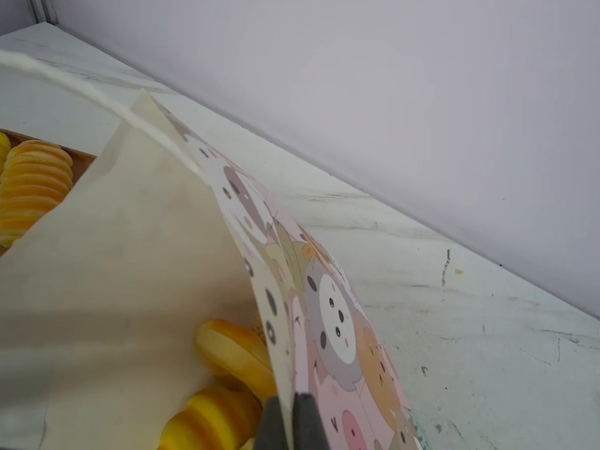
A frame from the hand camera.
How far is the spot at (332, 86) away from the spot at (510, 274) in cm?
38.8 cm

Which lies at a shorter distance from the camera: the spot at (281, 339) or the fake bread @ (199, 428)?
the spot at (281, 339)

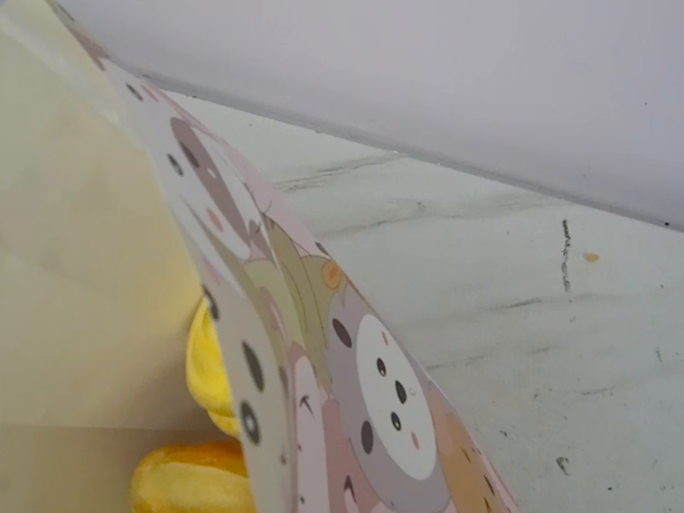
How far is the spot at (446, 172) away from the spot at (414, 64) in cm?
9.1 cm

